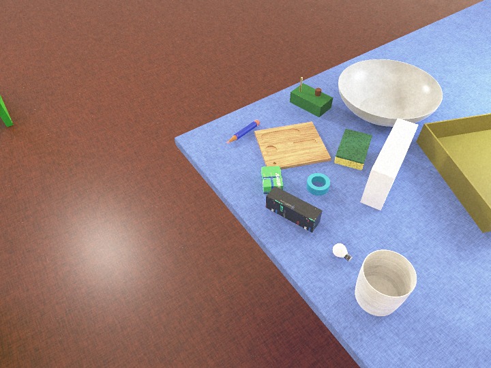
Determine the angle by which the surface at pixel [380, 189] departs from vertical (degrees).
About 0°.
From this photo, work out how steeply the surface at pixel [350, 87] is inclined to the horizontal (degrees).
About 43°.
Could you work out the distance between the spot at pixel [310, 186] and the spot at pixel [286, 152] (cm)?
About 12.2 cm.
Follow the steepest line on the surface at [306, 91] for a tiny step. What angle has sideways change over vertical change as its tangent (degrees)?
About 90°.
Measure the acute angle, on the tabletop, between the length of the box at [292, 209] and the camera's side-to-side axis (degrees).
About 36°.
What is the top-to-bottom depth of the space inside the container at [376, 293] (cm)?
About 8.3 cm.
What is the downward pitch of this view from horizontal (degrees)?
About 49°.
